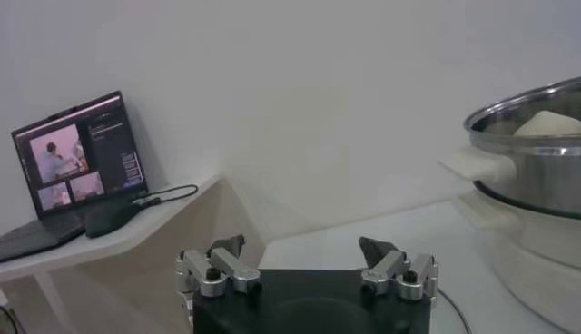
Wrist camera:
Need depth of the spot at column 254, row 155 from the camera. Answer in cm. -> 71.1 centimetres
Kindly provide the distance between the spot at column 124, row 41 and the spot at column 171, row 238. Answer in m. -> 0.504 metres
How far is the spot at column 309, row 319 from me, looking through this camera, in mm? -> 129 millimetres
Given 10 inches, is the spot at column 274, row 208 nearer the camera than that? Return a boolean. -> False
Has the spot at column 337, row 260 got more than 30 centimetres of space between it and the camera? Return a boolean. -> True
